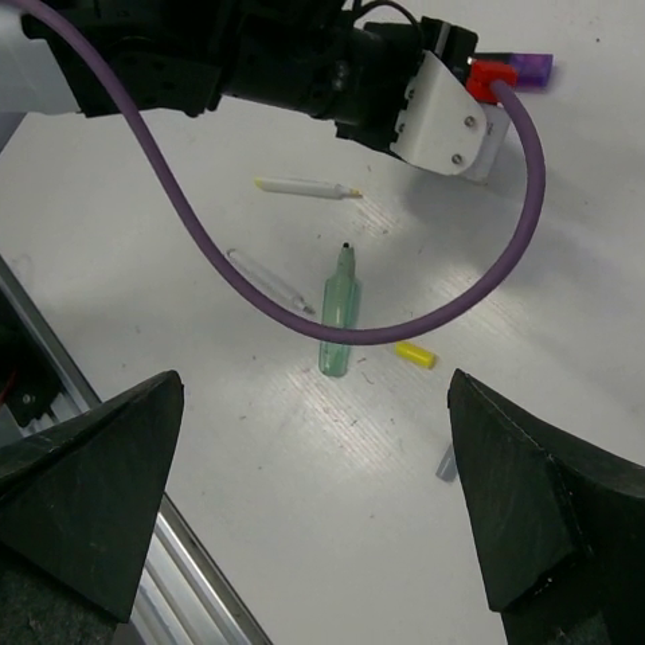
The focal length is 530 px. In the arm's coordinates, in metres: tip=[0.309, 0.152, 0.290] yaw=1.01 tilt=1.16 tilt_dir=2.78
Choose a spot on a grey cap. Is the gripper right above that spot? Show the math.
Grey cap: pixel (445, 466)
Where the gripper would land: (480, 424)
Offset right in the image ≈ -0.027 m
Offset up in the image ≈ -0.031 m
Image right, in the arm's axes = (cos(yaw), sin(yaw)) = (cos(1.01), sin(1.01)) = (0.532, 0.847)
Image up, in the arm's axes = (-sin(yaw), cos(yaw)) = (-0.847, 0.532)
Move = offset right × image right + offset up × image up = -0.027 × (0.532, 0.847) + (-0.031) × (-0.847, 0.532) = (0.012, -0.039) m
New position = tip + move = (0.309, 0.152) + (0.012, -0.039) = (0.321, 0.113) m
Length of the move = √(0.012² + (-0.039)²) = 0.041 m
Lined up (within 0.02 m)? 0.041 ≥ 0.02, so no
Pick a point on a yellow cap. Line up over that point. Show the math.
Yellow cap: pixel (417, 356)
Where the gripper would land: (480, 424)
Offset right in the image ≈ -0.045 m
Offset up in the image ≈ 0.053 m
Image right, in the arm's axes = (cos(yaw), sin(yaw)) = (cos(1.01), sin(1.01)) = (0.532, 0.847)
Image up, in the arm's axes = (-sin(yaw), cos(yaw)) = (-0.847, 0.532)
Move = offset right × image right + offset up × image up = -0.045 × (0.532, 0.847) + 0.053 × (-0.847, 0.532) = (-0.069, -0.010) m
New position = tip + move = (0.309, 0.152) + (-0.069, -0.010) = (0.240, 0.142) m
Length of the move = √((-0.069)² + (-0.010)²) = 0.070 m
Lined up before the move (within 0.02 m)? 0.070 ≥ 0.02, so no
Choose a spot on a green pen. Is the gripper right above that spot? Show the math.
Green pen: pixel (339, 316)
Where the gripper would land: (480, 424)
Offset right in the image ≈ -0.109 m
Offset up in the image ≈ 0.091 m
Image right, in the arm's axes = (cos(yaw), sin(yaw)) = (cos(1.01), sin(1.01)) = (0.532, 0.847)
Image up, in the arm's axes = (-sin(yaw), cos(yaw)) = (-0.847, 0.532)
Move = offset right × image right + offset up × image up = -0.109 × (0.532, 0.847) + 0.091 × (-0.847, 0.532) = (-0.135, -0.044) m
New position = tip + move = (0.309, 0.152) + (-0.135, -0.044) = (0.174, 0.108) m
Length of the move = √((-0.135)² + (-0.044)²) = 0.142 m
Lined up (within 0.02 m)? 0.142 ≥ 0.02, so no
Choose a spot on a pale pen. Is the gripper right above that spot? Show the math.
Pale pen: pixel (305, 188)
Where the gripper would land: (480, 424)
Offset right in the image ≈ -0.146 m
Offset up in the image ≈ 0.219 m
Image right, in the arm's axes = (cos(yaw), sin(yaw)) = (cos(1.01), sin(1.01)) = (0.532, 0.847)
Image up, in the arm's axes = (-sin(yaw), cos(yaw)) = (-0.847, 0.532)
Move = offset right × image right + offset up × image up = -0.146 × (0.532, 0.847) + 0.219 × (-0.847, 0.532) = (-0.263, -0.007) m
New position = tip + move = (0.309, 0.152) + (-0.263, -0.007) = (0.046, 0.145) m
Length of the move = √((-0.263)² + (-0.007)²) = 0.263 m
Lined up (within 0.02 m)? 0.263 ≥ 0.02, so no
